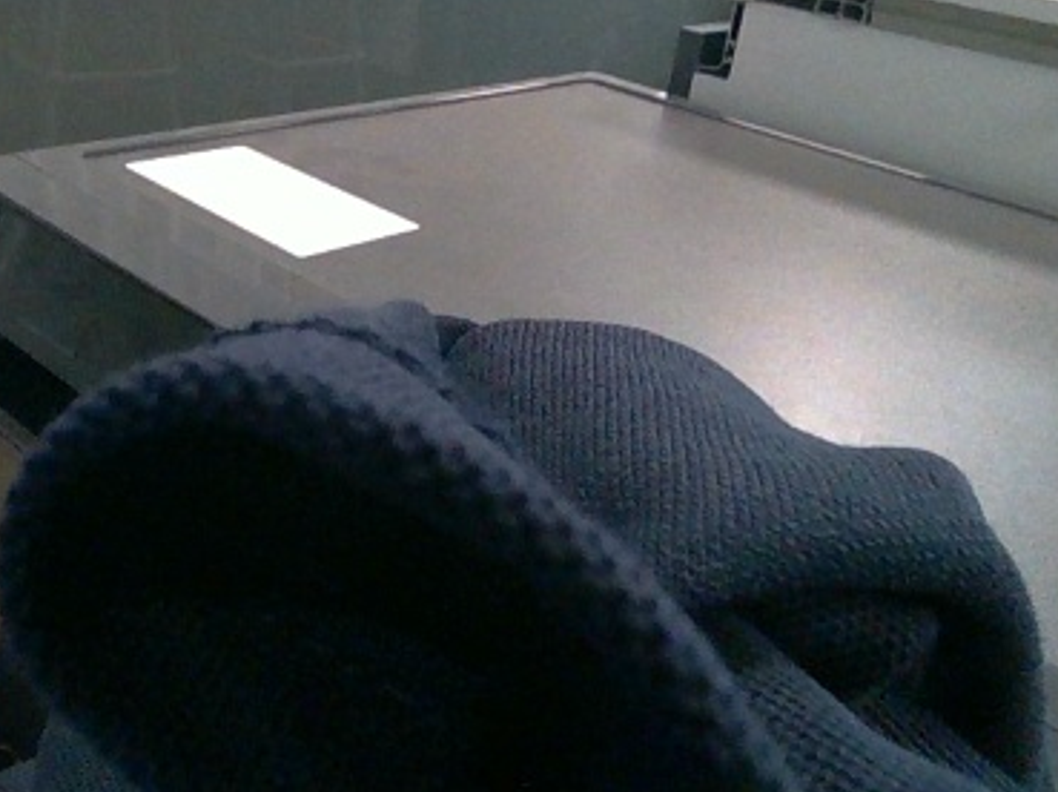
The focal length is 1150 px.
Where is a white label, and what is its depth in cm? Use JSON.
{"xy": [239, 185], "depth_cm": 53.6}
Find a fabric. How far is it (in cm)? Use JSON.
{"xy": [609, 563], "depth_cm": 6.6}
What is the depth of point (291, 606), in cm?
6.9
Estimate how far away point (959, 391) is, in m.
0.444
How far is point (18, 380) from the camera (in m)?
0.476
